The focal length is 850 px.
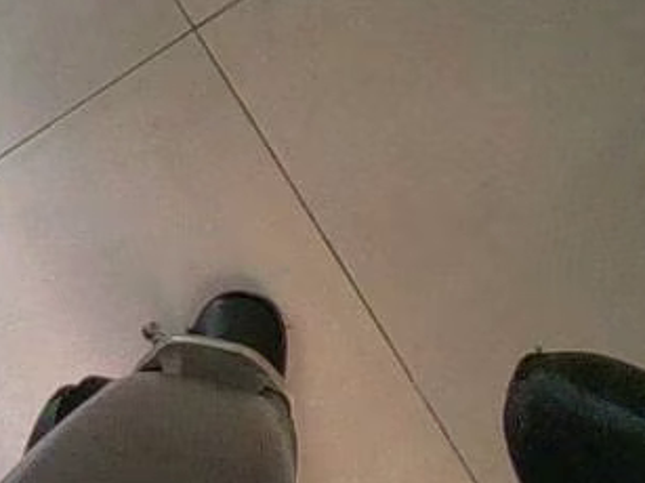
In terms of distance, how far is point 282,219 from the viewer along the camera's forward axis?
59.3 centimetres

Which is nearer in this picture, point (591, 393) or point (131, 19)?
point (591, 393)

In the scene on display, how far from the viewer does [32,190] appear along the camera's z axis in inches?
22.83

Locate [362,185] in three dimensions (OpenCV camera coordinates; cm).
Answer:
(2.6, -3.7, 59.5)

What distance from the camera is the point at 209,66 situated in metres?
0.583

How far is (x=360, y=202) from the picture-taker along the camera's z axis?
1.956 ft

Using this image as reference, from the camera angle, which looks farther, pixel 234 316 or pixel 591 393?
pixel 234 316

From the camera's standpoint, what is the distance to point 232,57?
58.3cm

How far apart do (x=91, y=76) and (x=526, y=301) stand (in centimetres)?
33.5

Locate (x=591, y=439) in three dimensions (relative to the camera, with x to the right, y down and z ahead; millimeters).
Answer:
(26, 20, 88)

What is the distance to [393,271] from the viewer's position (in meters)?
0.601

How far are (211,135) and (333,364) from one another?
0.181m

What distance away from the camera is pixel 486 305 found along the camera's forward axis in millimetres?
605

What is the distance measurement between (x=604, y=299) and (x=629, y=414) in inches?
21.68

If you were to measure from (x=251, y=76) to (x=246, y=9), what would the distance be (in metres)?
0.045

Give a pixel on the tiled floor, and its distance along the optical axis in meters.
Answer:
[463,47], 0.593 meters

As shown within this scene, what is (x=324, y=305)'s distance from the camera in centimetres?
60.0
